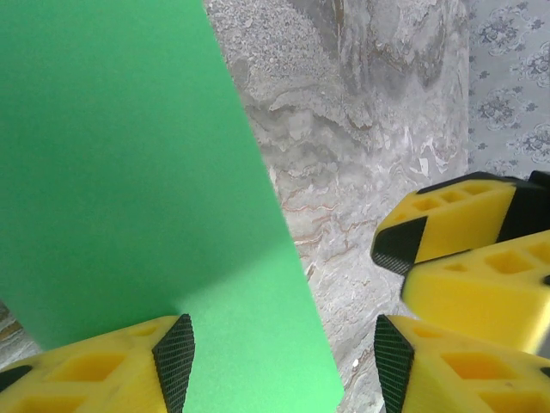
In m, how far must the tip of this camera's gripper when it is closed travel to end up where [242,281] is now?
0.022

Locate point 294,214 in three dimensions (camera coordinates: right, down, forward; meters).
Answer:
(0.009, 0.004, 0.192)

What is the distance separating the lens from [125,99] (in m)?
0.080

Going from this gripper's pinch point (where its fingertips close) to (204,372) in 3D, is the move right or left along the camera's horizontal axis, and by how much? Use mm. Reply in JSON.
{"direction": "left", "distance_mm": 24}

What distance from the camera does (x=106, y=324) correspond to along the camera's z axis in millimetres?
83

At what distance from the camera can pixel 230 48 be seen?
0.481ft

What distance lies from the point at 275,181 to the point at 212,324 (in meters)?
0.092

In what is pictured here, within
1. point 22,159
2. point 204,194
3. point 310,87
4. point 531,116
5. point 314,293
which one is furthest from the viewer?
point 531,116

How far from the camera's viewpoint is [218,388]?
0.105 m

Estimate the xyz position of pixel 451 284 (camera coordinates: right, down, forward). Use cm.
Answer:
(5.2, 2.3, 10.0)

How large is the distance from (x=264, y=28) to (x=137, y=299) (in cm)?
13.6

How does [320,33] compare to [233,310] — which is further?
[320,33]

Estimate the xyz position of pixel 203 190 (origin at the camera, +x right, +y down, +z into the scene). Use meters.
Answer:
(-0.021, -0.005, 0.095)

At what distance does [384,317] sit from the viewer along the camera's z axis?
0.282ft

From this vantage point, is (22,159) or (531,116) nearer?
(22,159)

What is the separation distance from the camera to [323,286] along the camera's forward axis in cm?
22.3

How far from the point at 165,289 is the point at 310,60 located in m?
0.155

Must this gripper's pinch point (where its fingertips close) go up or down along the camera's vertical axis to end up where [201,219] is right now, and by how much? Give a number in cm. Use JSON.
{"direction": "up", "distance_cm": 3.1}

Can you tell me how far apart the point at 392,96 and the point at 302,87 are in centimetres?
13.3

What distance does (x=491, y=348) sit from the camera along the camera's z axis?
0.068 metres

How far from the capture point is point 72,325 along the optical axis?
0.079 m

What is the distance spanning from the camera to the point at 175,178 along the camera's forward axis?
90 millimetres

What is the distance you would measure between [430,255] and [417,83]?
249 mm

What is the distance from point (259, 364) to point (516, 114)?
0.590 m

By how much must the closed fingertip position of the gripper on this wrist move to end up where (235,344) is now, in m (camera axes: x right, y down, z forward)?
(-0.015, 0.009, 0.015)

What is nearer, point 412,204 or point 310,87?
point 412,204

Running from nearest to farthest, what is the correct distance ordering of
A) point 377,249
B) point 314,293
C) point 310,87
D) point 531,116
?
point 377,249 < point 310,87 < point 314,293 < point 531,116
